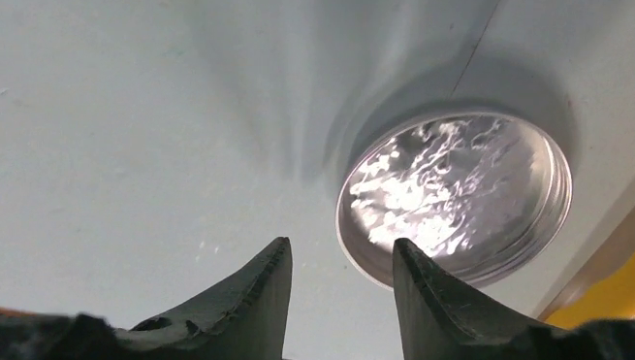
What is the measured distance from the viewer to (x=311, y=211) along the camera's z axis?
16.7 centimetres

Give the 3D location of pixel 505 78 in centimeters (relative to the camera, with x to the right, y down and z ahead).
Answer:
(6.3, -3.4, 13.6)

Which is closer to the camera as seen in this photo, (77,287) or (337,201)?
(337,201)

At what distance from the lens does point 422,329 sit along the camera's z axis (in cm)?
9.0

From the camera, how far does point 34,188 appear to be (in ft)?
0.534

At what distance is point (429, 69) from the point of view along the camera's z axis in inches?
5.32

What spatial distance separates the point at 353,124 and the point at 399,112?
17 millimetres

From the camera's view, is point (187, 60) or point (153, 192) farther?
point (153, 192)

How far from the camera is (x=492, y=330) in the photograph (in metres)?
0.068

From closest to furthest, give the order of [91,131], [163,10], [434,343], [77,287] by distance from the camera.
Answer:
[434,343] < [163,10] < [91,131] < [77,287]

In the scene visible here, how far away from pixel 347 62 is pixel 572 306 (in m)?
0.153

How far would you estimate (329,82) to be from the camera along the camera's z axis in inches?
5.44

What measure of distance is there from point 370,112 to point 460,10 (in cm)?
4.2

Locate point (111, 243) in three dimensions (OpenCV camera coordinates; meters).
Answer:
(-0.085, 0.026, 0.178)

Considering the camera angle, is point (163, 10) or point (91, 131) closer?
point (163, 10)

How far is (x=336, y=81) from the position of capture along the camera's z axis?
0.138m

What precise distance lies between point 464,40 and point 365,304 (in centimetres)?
12.6

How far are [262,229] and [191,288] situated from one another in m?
0.050

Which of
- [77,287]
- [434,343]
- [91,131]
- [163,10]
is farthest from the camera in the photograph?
[77,287]

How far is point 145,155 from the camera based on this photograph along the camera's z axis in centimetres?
15.4

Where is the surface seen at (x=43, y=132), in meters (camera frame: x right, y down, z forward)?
(-0.094, -0.016, 0.150)

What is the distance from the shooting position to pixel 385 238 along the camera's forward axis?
6.78 inches

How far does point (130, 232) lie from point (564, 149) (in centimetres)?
17.3
